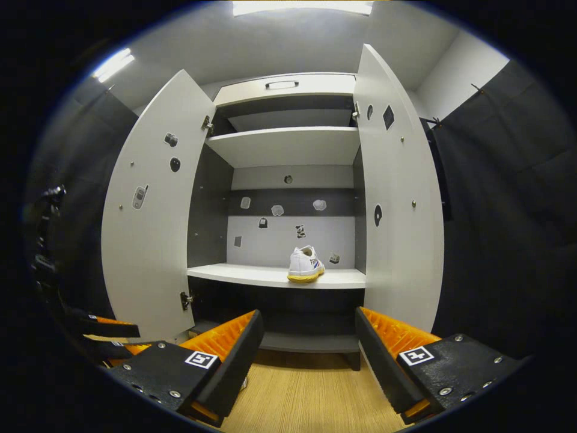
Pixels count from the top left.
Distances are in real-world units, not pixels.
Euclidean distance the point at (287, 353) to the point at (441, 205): 58.9cm
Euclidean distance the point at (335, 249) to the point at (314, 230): 11.1cm
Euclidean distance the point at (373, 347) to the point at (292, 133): 56.3cm
